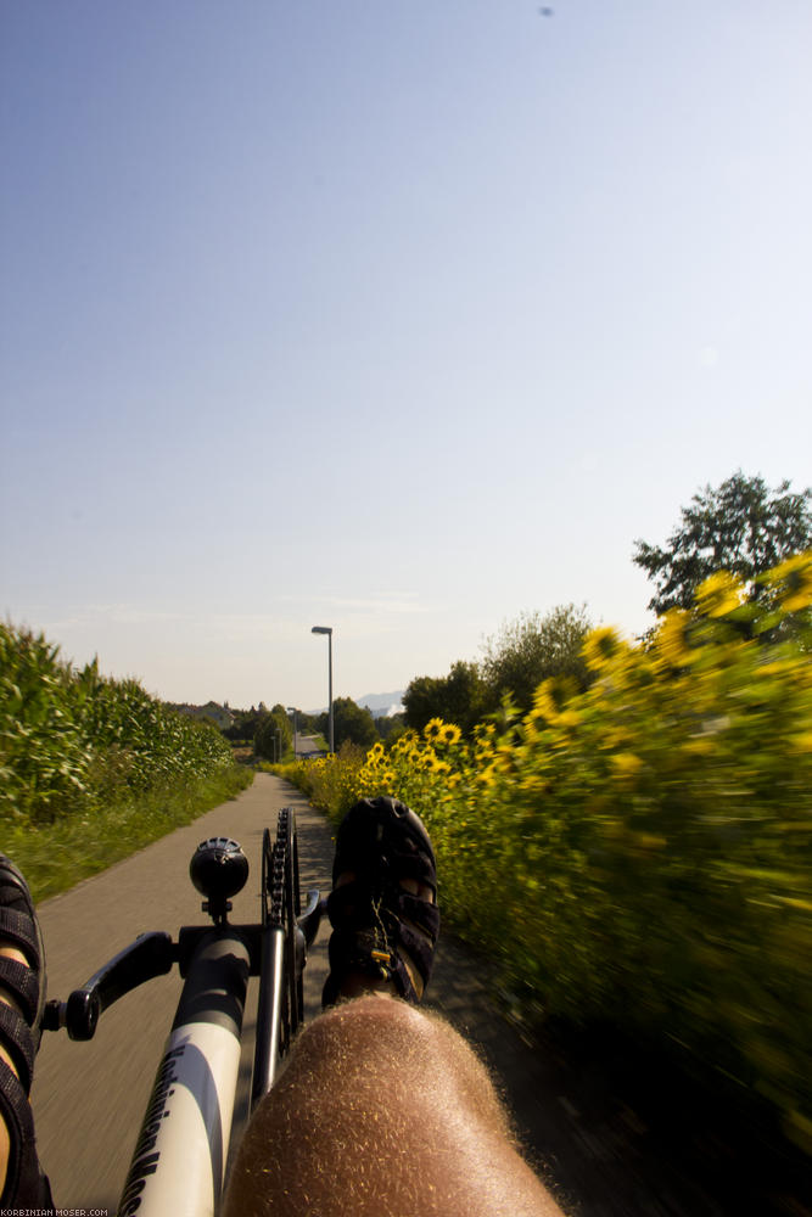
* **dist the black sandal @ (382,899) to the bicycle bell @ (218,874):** 16.4 centimeters.
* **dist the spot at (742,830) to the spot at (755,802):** 2.5 centimeters.
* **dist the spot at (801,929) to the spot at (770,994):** 6.9 centimeters.
